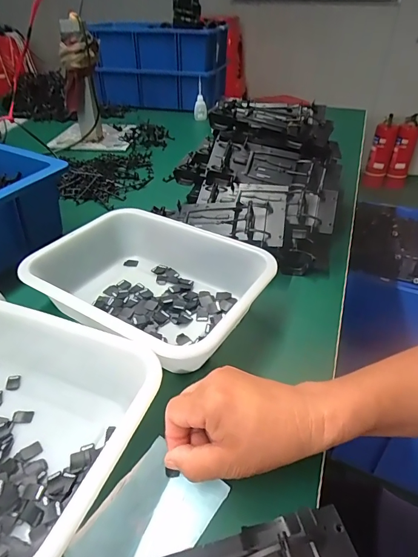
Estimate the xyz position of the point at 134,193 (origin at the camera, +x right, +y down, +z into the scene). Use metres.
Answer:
(-0.139, -0.159, 0.701)

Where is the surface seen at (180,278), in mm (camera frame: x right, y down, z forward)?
(-36, 0, 485)

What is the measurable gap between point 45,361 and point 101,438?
0.104 meters

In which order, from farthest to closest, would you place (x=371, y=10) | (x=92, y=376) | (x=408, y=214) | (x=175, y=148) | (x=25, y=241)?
(x=371, y=10) → (x=408, y=214) → (x=175, y=148) → (x=25, y=241) → (x=92, y=376)

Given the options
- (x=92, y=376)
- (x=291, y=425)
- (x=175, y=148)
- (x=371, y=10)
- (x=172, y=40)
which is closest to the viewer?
(x=291, y=425)

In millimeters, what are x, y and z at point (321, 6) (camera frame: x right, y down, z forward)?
(657, -1584, 2184)

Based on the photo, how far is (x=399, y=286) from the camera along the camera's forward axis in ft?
3.948

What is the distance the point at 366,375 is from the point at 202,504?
0.158 metres

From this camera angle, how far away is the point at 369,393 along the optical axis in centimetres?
27.7

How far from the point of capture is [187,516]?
0.269 m

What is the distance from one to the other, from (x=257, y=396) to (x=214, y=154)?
1.361 feet

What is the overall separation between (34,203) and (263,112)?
0.386 meters

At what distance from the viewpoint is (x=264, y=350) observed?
406mm

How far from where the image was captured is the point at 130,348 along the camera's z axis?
0.316 metres

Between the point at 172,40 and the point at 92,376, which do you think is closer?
the point at 92,376

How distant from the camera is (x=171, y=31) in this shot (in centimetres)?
103.8

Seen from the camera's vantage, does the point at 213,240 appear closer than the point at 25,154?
Yes

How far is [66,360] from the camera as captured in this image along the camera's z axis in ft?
1.205

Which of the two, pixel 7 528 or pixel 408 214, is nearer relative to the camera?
pixel 7 528

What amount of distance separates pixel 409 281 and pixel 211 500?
3.774 feet

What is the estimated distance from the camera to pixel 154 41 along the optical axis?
1.093 m

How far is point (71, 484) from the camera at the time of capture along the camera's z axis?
282 millimetres

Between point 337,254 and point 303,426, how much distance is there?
11.79 inches
